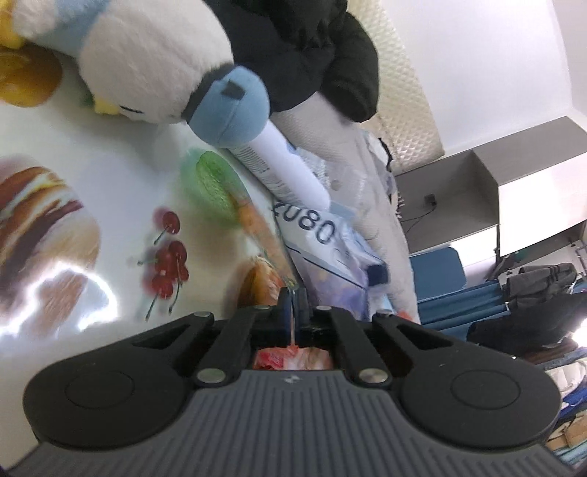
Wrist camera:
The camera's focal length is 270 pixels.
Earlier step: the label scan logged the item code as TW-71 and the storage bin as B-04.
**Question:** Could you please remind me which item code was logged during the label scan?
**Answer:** TW-71.

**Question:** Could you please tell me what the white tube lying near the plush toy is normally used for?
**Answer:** A tube like this is normally used to hold and squeeze out a cream, paste or gel.

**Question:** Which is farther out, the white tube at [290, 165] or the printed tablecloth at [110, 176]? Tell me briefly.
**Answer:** The white tube is the farther one.

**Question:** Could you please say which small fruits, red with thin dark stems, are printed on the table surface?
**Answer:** Cherries.

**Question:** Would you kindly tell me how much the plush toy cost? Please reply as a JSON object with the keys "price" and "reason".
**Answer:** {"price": null, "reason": "The photo does not show what the plush toy cost."}

